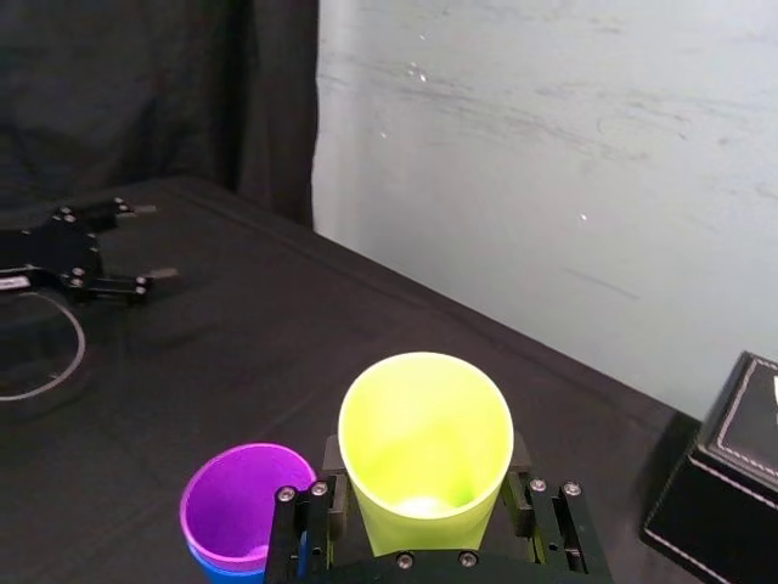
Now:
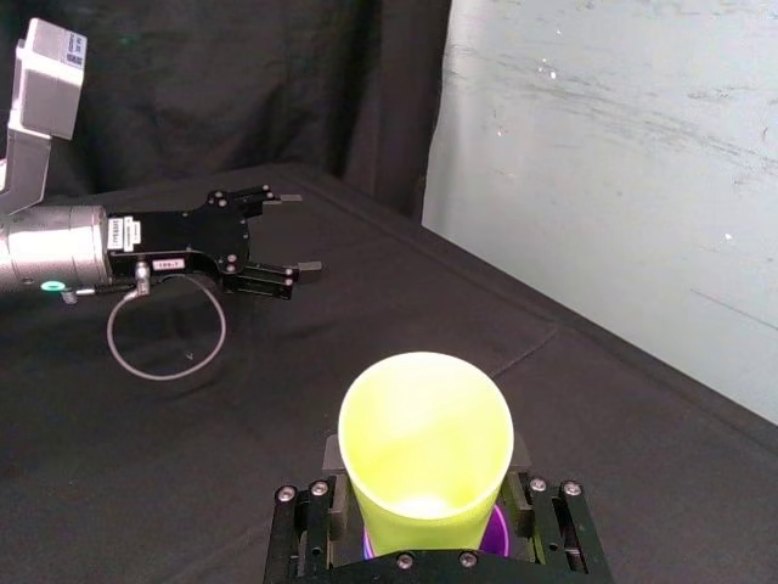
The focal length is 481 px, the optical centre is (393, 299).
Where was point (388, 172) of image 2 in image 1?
[279, 179]
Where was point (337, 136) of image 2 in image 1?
[223, 147]
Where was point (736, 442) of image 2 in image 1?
[577, 395]
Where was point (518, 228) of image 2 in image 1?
[410, 224]
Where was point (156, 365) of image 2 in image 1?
[16, 388]
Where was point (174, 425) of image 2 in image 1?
[35, 444]
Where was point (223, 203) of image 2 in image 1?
[70, 219]
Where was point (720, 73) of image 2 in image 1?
[557, 71]
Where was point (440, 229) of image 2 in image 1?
[341, 231]
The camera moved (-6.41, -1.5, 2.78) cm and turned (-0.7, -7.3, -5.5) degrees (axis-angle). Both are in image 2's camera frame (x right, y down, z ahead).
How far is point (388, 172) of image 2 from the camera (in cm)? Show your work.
Same point in image 1: (279, 179)
Lens distortion: small
Corrected for the turn = (279, 179) rotated by (0.7, 7.3, 5.5) degrees = (354, 168)
Disparity in x = 354 − 388 = -34 px
Pixels from centre = 354 − 393 = -39 px
Depth = (focal length × move right − pixels from centre × move ahead) ÷ disparity = (481 × (-6.41) − (-39) × 2.78) ÷ (-34) = (-3083.21 − (-108.42)) ÷ (-34) = -2974.79 ÷ (-34) = 87.5 cm
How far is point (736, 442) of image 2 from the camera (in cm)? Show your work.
Same point in image 1: (577, 395)
Lens distortion: small
Corrected for the turn = (577, 395) rotated by (0.7, 7.3, 5.5) degrees = (640, 416)
Disparity in x = 640 − 736 = -96 px
Pixels from centre = 640 − 393 = 247 px
Depth = (focal length × move right − pixels from centre × move ahead) ÷ disparity = (481 × (-6.41) − 247 × 2.78) ÷ (-96) = (-3083.21 − 686.66) ÷ (-96) = -3769.87 ÷ (-96) = 39.3 cm
